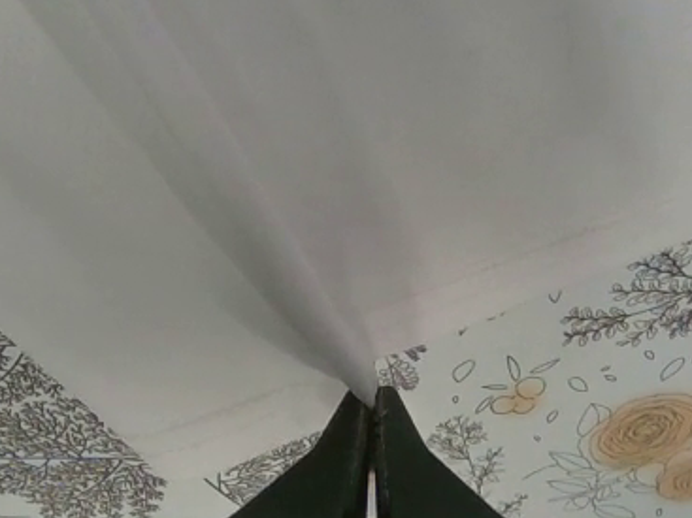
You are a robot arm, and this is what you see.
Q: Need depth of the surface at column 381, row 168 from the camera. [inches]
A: 6.1 inches
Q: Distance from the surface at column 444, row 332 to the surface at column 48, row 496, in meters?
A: 0.128 meters
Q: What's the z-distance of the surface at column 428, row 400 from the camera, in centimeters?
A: 20.6 centimeters
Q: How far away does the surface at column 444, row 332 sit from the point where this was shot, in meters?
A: 0.189 meters
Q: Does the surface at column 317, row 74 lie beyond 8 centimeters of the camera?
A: Yes
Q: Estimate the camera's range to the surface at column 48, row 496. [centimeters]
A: 21.9 centimeters
